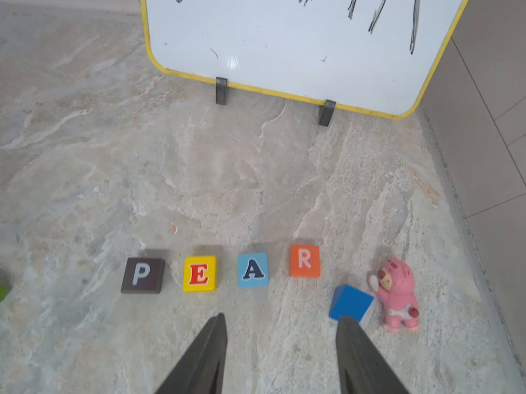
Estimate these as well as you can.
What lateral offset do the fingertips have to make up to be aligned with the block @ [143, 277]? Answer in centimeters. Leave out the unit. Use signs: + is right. -13.0
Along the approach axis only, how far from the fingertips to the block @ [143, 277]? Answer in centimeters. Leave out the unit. 10.8
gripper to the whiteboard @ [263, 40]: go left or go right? left
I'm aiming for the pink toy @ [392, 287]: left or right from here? right
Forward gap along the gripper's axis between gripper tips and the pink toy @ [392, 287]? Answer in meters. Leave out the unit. 0.117
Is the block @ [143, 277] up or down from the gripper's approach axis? down
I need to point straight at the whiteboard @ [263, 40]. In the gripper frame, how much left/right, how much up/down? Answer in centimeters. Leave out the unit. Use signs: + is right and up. [-2.4, 10.3]
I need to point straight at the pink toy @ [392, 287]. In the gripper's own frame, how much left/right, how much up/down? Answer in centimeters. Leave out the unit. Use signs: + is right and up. [11.1, -10.6]
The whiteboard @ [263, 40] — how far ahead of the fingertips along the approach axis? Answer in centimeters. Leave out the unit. 27.3
